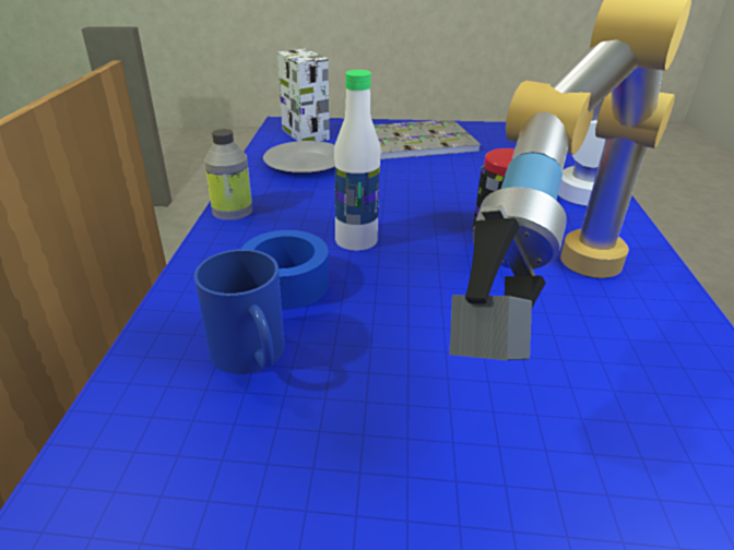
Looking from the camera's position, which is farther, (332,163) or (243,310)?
(332,163)

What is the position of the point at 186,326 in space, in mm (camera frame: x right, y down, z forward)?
(-208, 60, 614)

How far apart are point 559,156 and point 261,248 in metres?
0.366

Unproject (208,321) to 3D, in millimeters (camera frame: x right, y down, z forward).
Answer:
(-156, 46, 527)

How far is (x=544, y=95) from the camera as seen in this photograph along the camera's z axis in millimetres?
509

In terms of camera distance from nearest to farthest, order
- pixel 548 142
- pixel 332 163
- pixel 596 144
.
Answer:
pixel 548 142, pixel 596 144, pixel 332 163

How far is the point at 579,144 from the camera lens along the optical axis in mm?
532

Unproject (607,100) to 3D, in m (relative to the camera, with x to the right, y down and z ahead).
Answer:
(0.264, -0.192, 0.621)

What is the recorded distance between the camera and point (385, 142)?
1072mm

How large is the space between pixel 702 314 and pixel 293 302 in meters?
0.474

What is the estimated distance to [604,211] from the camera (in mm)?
678

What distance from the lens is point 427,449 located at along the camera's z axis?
1.589 feet

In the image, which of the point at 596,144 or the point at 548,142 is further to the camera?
the point at 596,144

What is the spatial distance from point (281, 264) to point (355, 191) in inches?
5.38

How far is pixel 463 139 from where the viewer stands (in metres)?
1.091

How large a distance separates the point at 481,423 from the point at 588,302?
248 mm

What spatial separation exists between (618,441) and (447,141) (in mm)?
714

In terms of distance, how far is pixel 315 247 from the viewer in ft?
2.207

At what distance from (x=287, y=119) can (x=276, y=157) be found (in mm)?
152

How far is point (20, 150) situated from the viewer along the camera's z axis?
0.882 metres

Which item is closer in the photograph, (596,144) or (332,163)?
(596,144)

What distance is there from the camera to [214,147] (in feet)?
2.566

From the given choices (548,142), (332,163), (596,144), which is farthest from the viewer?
(332,163)
